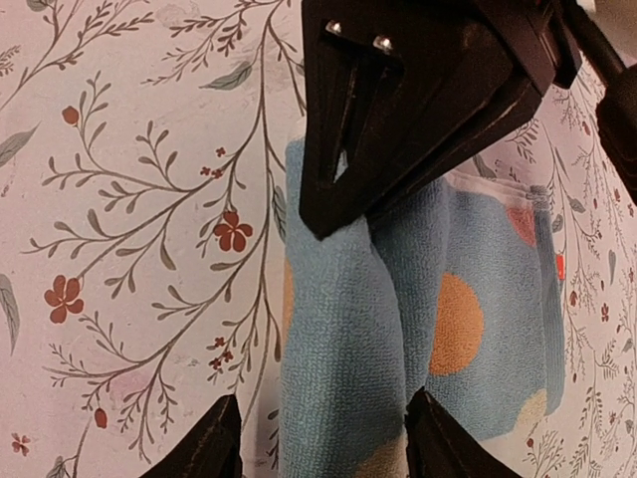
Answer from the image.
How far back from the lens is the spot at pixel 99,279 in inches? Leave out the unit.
4.3
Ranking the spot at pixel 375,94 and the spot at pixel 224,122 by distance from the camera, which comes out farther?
spot at pixel 224,122
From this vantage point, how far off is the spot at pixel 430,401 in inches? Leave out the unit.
3.2
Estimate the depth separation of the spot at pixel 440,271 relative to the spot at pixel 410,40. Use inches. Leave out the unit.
2.6
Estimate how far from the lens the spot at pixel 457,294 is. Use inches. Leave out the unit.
5.5
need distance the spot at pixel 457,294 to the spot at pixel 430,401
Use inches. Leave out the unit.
2.7
